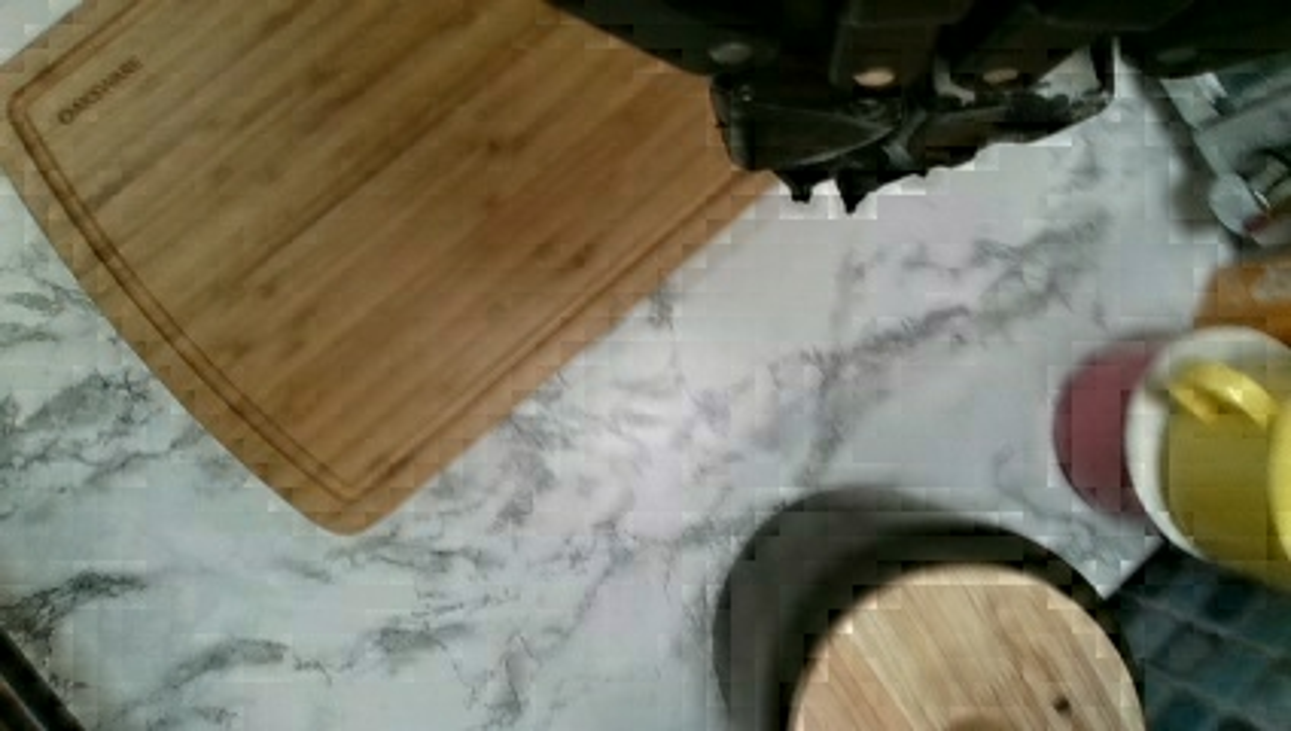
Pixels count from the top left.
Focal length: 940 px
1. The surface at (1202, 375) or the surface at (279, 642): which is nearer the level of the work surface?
The surface at (279, 642)
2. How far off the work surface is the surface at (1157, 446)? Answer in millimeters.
About 82mm
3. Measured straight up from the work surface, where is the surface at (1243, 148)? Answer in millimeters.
About 45mm
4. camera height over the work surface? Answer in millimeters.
About 509mm
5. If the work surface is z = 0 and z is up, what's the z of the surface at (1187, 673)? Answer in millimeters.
About 87mm
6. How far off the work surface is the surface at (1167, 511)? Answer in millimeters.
About 80mm
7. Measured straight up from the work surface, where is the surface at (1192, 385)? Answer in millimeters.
About 119mm
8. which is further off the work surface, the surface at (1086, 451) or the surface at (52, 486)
The surface at (1086, 451)
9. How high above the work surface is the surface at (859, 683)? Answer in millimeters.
About 161mm
